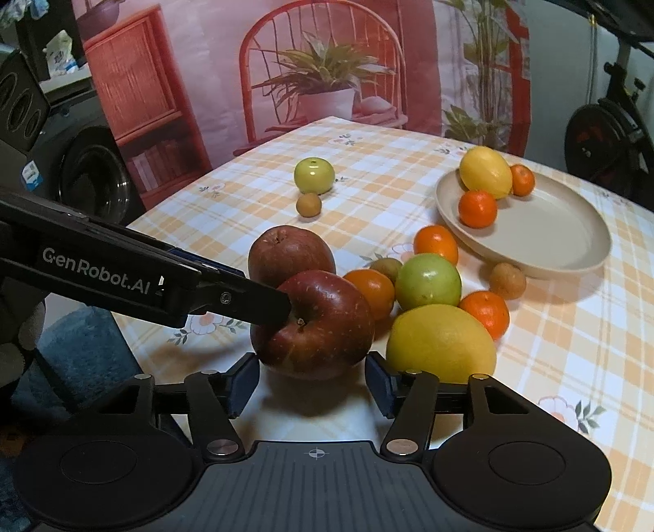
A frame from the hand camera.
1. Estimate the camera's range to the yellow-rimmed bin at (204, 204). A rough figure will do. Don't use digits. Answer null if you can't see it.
null
